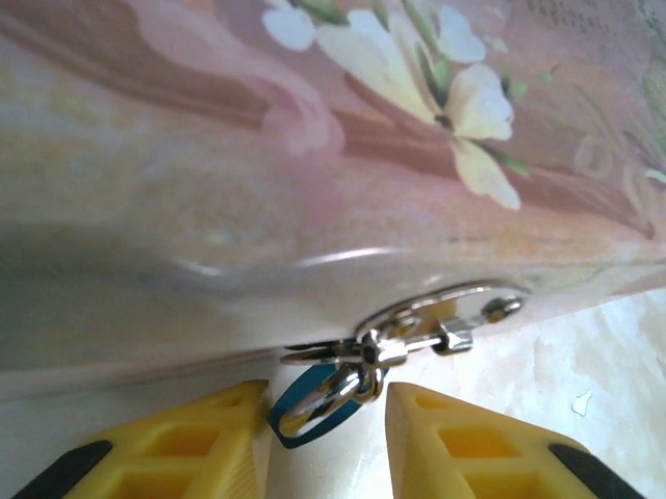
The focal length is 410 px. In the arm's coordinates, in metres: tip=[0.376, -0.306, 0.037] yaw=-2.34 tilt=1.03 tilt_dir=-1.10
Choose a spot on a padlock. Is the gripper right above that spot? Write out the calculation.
Padlock: at (298, 392)
Going straight down, the gripper lands at: (329, 402)
Gap right in the picture ≈ -0.009 m
Gap up in the picture ≈ 0.001 m
Picture right, in the arm's axes = (cos(yaw), sin(yaw)) = (cos(-2.34), sin(-2.34)) = (-0.696, -0.718)
Picture up, in the arm's axes = (-sin(yaw), cos(yaw)) = (0.718, -0.696)
Move = gap right × picture right + gap up × picture up = -0.009 × (-0.696, -0.718) + 0.001 × (0.718, -0.696) = (0.007, 0.006) m
New position = tip + move = (0.376, -0.306) + (0.007, 0.006) = (0.383, -0.300) m
Distance to move = √(0.007² + 0.006²) = 0.009 m
Lined up (within 0.02 m)? 0.009 < 0.02, so yes
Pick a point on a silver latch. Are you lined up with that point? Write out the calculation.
Silver latch: at (438, 329)
Going straight down, the gripper lands at: (329, 402)
Gap right in the picture ≈ 0.002 m
Gap up in the picture ≈ 0.008 m
Picture right, in the arm's axes = (cos(yaw), sin(yaw)) = (cos(-2.34), sin(-2.34)) = (-0.696, -0.718)
Picture up, in the arm's axes = (-sin(yaw), cos(yaw)) = (0.718, -0.696)
Move = gap right × picture right + gap up × picture up = 0.002 × (-0.696, -0.718) + 0.008 × (0.718, -0.696) = (0.004, -0.007) m
New position = tip + move = (0.376, -0.306) + (0.004, -0.007) = (0.380, -0.313) m
Distance to move = √(0.004² + (-0.007)²) = 0.008 m
Lined up (within 0.02 m)? 0.008 < 0.02, so yes
